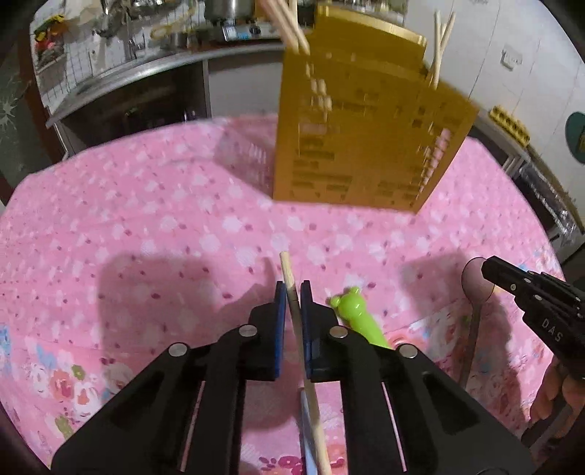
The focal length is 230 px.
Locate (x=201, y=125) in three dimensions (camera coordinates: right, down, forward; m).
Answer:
(-0.118, -0.141, 0.255)

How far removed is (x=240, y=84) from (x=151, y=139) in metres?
0.78

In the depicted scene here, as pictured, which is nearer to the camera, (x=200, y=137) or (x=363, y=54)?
(x=363, y=54)

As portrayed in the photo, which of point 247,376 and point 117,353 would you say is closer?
point 247,376

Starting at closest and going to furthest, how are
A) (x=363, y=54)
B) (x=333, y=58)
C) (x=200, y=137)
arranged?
(x=333, y=58)
(x=363, y=54)
(x=200, y=137)

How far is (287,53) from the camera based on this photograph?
3.75 inches

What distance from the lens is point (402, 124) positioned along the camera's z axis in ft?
0.43

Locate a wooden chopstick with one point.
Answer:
(291,281)

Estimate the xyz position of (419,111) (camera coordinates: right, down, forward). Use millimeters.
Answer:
(87, -83, 120)

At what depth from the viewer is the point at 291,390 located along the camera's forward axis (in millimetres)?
112

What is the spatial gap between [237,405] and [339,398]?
98 mm

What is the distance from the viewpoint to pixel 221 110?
85.1 cm

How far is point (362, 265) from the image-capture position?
0.17m

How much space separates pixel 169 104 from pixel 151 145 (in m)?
0.71

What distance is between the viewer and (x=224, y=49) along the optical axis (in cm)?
60.0

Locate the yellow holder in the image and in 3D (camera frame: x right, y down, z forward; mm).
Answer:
(366, 139), at (52, -66, 144)

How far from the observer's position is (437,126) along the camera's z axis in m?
0.13

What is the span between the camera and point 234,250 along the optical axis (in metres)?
0.16

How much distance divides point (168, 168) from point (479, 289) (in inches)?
12.04

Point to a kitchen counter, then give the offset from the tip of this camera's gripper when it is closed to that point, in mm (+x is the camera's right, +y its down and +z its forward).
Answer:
(146, 69), offset (-473, -565, 342)

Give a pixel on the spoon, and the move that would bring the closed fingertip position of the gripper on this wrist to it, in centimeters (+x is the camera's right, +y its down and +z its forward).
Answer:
[475, 281], offset (14.4, 0.4, 0.0)

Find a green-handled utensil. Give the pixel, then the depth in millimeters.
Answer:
(357,316), 135 millimeters
